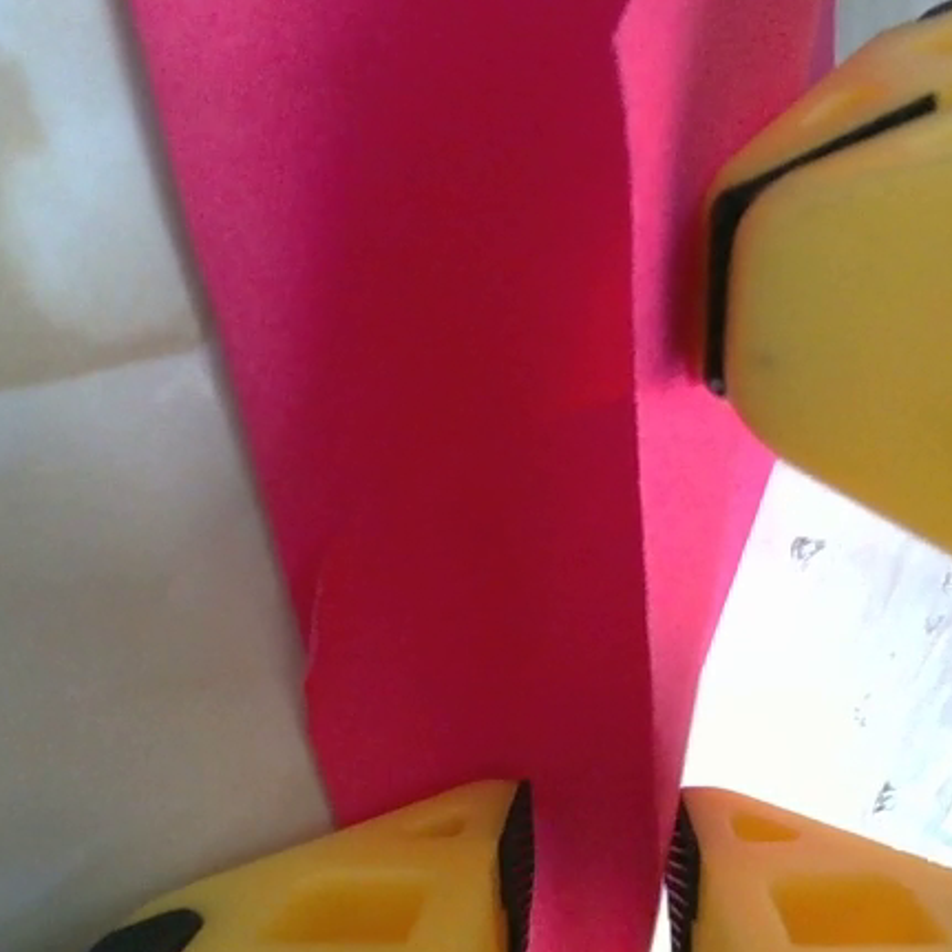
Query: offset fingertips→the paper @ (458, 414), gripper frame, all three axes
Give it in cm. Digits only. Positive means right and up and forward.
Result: (-1.3, 4.6, 0.1)
